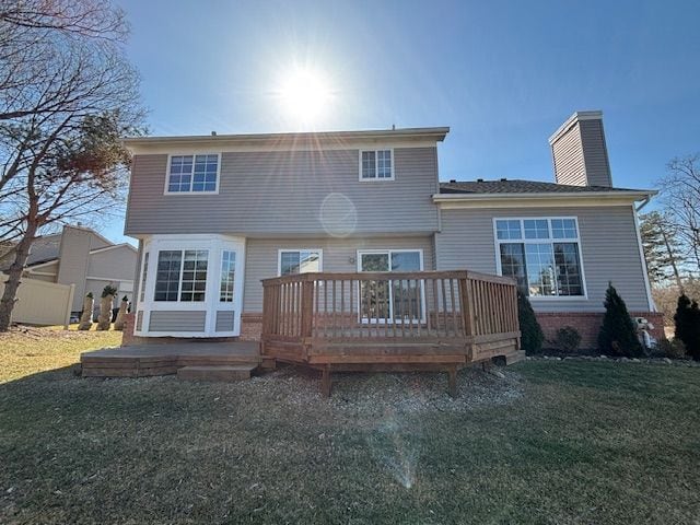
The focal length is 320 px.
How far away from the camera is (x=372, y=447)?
352cm

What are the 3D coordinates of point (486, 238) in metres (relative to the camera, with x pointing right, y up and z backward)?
(3.88, 0.67, -9.04)

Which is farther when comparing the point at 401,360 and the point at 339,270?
the point at 339,270

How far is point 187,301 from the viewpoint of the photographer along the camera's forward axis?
343 inches

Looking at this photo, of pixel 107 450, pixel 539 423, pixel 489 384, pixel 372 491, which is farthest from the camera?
pixel 489 384

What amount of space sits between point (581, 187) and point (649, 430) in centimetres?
808

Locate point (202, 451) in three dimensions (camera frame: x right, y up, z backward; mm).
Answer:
(-1574, -2019, -3396)

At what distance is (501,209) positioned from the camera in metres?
9.12

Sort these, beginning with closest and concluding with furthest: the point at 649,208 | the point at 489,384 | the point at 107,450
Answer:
the point at 107,450 < the point at 489,384 < the point at 649,208

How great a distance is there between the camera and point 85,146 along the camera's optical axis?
36.7 ft

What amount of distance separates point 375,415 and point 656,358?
777cm

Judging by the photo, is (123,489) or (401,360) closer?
(123,489)

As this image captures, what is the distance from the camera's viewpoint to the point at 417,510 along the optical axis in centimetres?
253

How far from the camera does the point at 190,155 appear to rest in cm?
945

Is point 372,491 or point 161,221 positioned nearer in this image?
point 372,491

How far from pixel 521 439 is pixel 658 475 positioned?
1.16 metres

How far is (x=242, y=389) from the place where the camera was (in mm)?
5105

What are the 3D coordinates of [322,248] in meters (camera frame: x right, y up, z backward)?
(-0.82, 0.40, -9.37)

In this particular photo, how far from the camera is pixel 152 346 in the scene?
7.77 metres

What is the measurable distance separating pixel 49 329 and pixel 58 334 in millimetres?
1503

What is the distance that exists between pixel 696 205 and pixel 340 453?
77.2 ft

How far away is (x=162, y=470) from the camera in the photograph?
3.04 metres

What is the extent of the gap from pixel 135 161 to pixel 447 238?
31.2 ft
